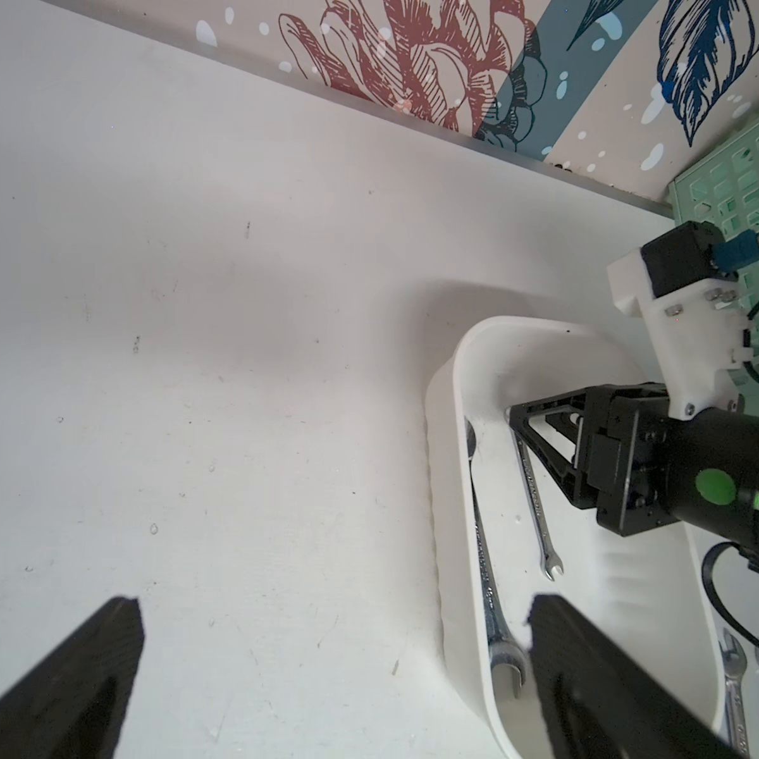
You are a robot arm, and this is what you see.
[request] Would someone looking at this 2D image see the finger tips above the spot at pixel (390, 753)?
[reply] yes
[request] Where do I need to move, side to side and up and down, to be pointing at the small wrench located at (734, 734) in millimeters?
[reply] 297 mm to the right and 282 mm down
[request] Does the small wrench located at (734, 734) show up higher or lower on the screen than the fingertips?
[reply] lower
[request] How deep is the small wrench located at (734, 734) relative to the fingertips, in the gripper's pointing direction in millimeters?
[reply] 106 mm
